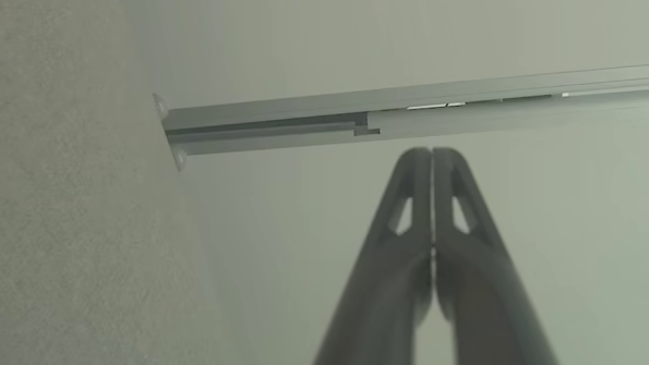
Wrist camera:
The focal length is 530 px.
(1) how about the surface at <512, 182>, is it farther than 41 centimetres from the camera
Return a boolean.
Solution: True
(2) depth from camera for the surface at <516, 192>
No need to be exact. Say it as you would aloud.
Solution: Seventy-two centimetres.
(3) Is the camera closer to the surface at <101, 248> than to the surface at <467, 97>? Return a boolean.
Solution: True
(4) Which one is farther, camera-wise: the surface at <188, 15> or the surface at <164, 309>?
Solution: The surface at <188, 15>.
